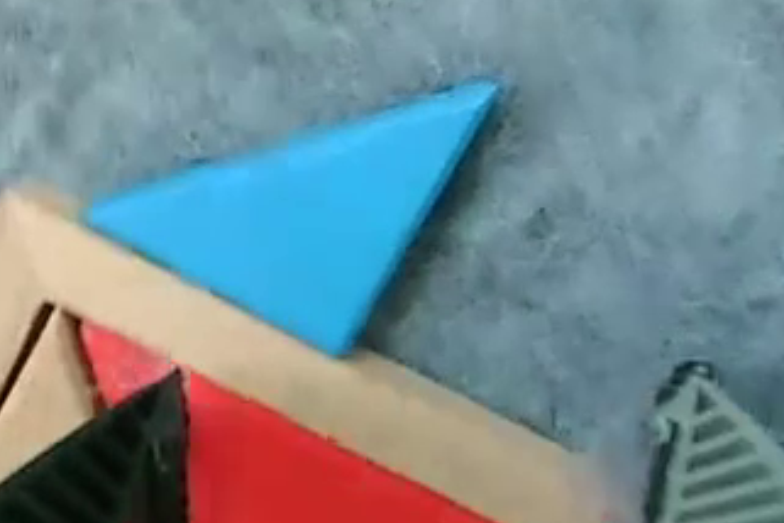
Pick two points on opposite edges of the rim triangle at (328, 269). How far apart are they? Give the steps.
Real size ~ 2.4 cm
Edge pixels: (290, 140), (352, 346)
Apparent size = sqrt((352 - 290)**2 + (346 - 140)**2) = 215 px
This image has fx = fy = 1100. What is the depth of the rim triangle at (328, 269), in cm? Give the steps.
Distance = focal length * real size / apparent size = 1100 * 2.4 / 215 = 12.3 cm
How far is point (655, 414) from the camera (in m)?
0.113
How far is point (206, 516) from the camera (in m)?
0.130
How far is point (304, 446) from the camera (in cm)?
12.7
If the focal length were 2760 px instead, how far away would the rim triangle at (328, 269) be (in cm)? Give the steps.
Distance = focal length * real size / apparent size = 2760 * 2.4 / 215 = 30.8 cm
